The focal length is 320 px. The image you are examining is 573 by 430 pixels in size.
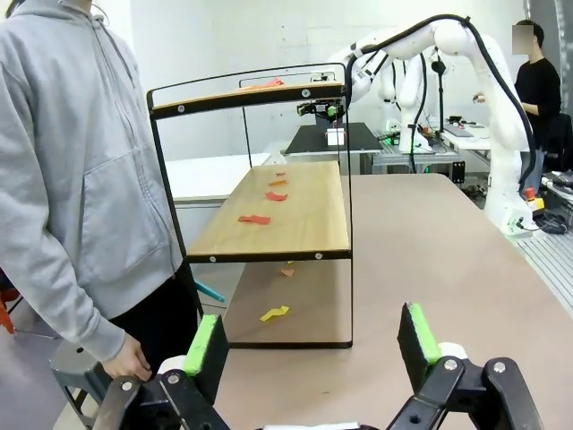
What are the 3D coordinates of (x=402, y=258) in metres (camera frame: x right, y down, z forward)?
(0.231, 0.077, 0.622)

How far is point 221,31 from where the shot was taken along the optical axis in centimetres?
315.0

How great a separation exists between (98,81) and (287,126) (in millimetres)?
3233

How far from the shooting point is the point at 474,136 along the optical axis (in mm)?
2092

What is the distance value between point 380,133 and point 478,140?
809 millimetres

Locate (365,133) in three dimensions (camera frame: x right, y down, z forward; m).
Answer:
(0.597, -0.657, 2.366)

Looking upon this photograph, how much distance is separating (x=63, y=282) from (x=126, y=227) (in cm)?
15.9

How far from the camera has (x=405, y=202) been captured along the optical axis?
0.872 metres

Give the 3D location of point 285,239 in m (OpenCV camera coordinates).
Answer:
(-0.003, 0.023, 0.393)

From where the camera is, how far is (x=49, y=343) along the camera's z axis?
5.045ft

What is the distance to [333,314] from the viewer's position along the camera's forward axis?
1.629 ft

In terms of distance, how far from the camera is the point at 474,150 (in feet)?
6.024

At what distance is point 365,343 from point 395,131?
2253 mm

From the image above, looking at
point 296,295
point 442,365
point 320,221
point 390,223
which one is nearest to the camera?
point 442,365

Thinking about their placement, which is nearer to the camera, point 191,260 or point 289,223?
point 191,260

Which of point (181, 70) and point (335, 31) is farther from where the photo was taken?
point (335, 31)

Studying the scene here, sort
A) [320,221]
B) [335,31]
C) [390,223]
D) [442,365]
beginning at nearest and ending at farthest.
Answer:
1. [442,365]
2. [320,221]
3. [390,223]
4. [335,31]

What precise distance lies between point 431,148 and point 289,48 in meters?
2.102

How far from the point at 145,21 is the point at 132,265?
1956 millimetres

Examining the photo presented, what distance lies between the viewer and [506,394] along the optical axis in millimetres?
70

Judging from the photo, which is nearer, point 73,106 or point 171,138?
point 73,106

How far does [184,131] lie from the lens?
2388mm

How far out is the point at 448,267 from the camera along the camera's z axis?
57.2 cm
